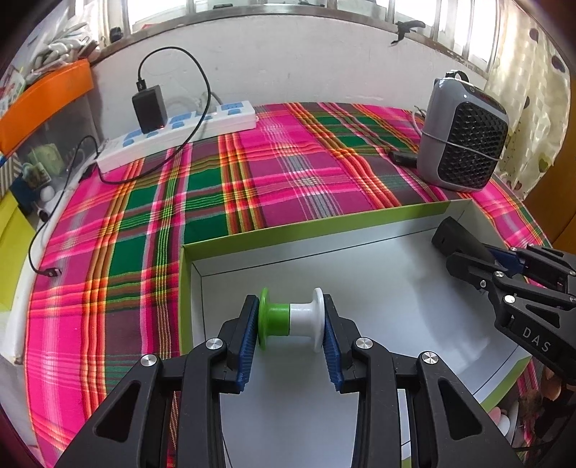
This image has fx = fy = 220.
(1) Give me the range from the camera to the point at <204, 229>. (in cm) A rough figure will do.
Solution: ~17 cm
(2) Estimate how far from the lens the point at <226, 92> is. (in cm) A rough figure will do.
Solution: ~35 cm
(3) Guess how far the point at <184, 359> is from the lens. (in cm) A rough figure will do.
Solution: ~7 cm
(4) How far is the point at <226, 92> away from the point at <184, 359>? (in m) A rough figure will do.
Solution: ~0.46 m
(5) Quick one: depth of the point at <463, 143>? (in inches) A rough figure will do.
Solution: ~6 in
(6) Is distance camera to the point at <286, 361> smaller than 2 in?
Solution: no
